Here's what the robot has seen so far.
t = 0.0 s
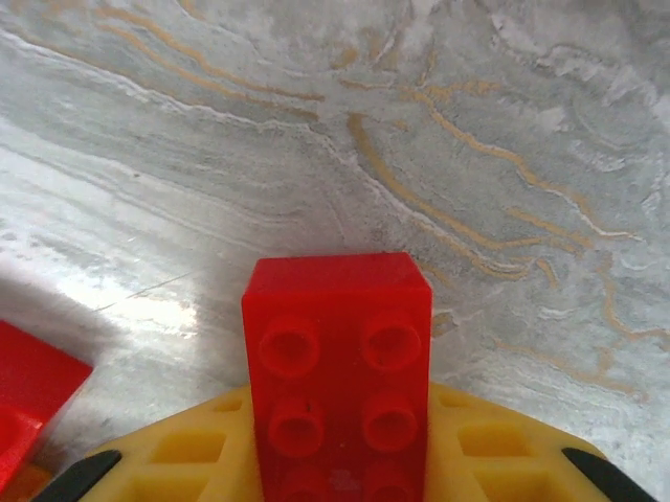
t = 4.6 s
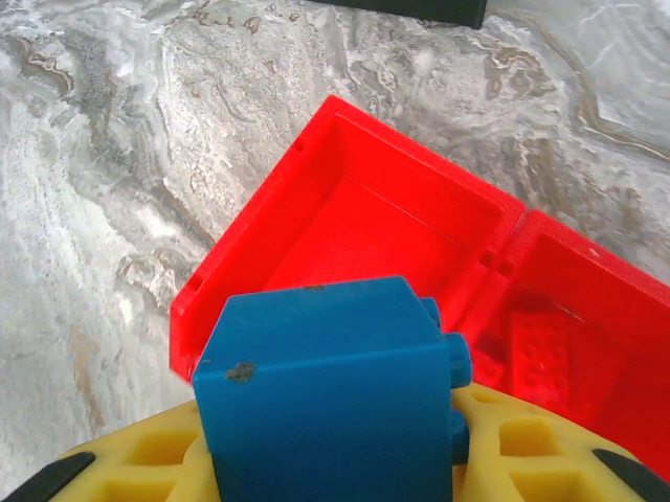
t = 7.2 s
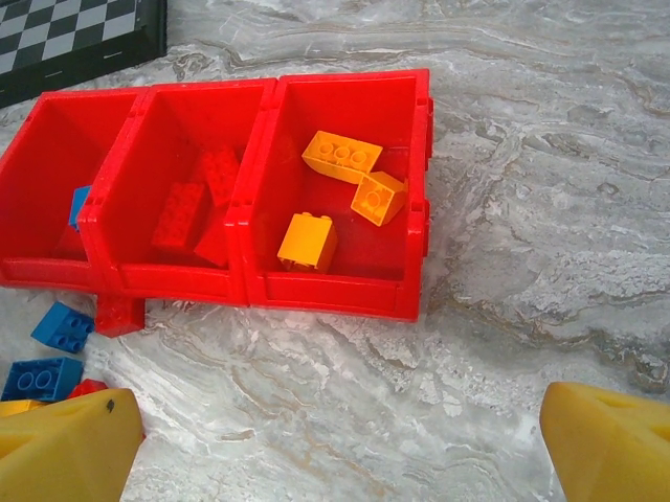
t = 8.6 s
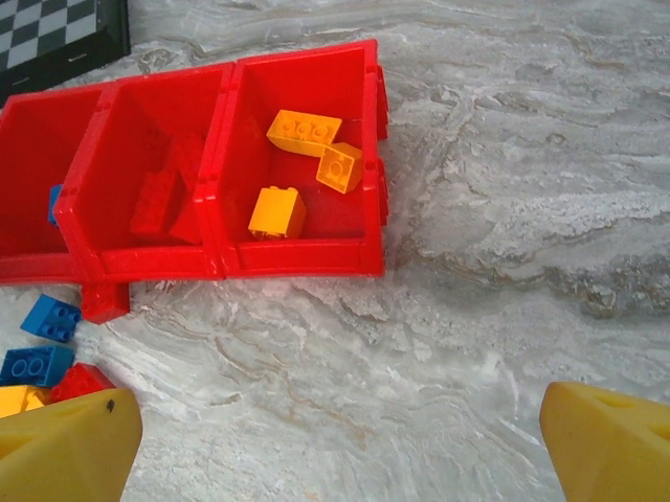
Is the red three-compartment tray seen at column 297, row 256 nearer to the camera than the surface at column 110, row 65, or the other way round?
red three-compartment tray seen at column 297, row 256
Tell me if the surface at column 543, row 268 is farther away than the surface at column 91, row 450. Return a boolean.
true
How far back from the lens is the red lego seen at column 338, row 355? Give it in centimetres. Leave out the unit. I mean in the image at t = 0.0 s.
7.1
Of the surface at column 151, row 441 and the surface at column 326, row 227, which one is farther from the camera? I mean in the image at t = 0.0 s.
surface at column 326, row 227
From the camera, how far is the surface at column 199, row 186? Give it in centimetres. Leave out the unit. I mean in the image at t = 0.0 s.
8.3
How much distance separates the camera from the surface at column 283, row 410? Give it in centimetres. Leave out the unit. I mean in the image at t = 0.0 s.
7.2
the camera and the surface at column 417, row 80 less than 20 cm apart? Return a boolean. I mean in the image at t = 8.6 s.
false
